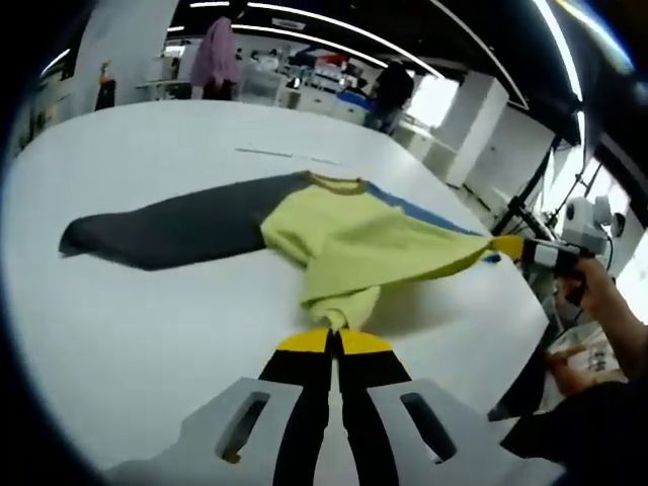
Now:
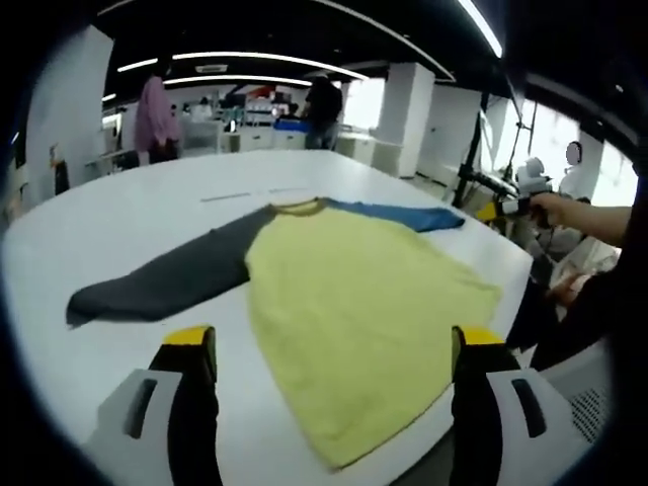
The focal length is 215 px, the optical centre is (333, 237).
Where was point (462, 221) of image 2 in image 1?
[498, 257]
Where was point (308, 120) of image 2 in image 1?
[373, 100]
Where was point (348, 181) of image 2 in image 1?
[396, 172]
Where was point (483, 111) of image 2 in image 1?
[553, 153]
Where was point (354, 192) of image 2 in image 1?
[398, 185]
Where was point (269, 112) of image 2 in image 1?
[337, 81]
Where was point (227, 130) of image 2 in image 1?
[289, 85]
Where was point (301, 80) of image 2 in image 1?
[376, 59]
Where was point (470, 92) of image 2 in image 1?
[539, 126]
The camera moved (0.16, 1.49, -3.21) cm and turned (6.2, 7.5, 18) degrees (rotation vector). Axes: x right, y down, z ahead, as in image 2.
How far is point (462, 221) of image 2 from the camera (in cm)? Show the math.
Same point in image 1: (498, 257)
Lens distortion: too large to triangulate
Depth by eye ~ 51.9 cm
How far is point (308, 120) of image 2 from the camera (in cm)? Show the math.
Same point in image 1: (373, 100)
Lens distortion: too large to triangulate
Depth by eye ~ 226.6 cm
